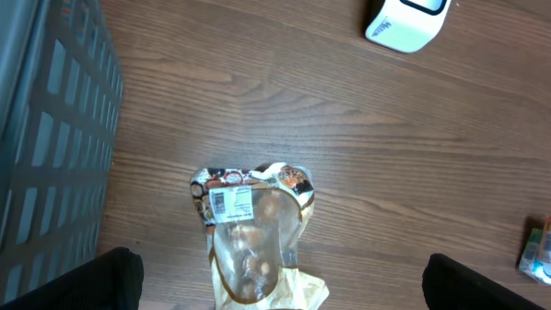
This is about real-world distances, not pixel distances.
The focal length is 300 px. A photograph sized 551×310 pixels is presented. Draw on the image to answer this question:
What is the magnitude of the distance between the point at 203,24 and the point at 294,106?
0.156 meters

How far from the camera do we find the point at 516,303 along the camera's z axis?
6.2 centimetres

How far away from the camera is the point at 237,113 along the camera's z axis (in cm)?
38.2

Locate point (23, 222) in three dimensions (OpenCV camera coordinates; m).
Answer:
(-0.113, 0.030, 0.135)

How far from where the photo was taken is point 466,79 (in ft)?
1.558

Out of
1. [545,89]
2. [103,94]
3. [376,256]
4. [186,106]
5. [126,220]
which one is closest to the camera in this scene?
[103,94]

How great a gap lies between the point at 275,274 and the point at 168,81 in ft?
0.899

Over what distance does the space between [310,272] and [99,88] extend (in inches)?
12.37

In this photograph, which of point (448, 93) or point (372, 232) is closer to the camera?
point (372, 232)

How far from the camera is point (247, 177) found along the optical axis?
370mm

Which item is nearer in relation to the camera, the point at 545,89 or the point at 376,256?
the point at 376,256

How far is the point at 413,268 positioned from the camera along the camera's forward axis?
1.385 ft

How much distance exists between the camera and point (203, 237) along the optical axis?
14.17 inches

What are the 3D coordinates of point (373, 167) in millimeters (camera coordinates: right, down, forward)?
(139, 18, 421)

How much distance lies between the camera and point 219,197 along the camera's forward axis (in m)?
0.344

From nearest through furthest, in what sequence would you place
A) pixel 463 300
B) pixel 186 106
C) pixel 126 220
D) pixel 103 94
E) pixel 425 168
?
pixel 463 300 < pixel 103 94 < pixel 126 220 < pixel 186 106 < pixel 425 168

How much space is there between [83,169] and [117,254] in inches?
6.71

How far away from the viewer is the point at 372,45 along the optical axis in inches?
17.24

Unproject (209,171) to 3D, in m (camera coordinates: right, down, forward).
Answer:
(-0.079, 0.019, 0.361)

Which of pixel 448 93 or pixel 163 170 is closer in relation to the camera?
pixel 163 170

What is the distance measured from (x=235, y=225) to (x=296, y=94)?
7.40 inches

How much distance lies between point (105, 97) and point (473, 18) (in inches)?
21.84

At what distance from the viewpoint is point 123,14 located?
362mm
